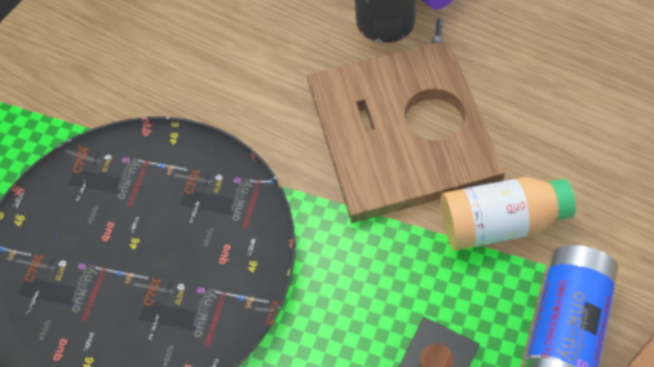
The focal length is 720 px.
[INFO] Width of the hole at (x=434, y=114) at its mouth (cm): 5
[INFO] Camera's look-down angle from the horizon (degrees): 62
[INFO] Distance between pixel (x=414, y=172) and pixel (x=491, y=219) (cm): 8
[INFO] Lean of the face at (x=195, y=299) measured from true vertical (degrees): 90
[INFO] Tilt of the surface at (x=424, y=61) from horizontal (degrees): 0
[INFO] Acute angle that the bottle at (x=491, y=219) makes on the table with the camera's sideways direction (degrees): 10
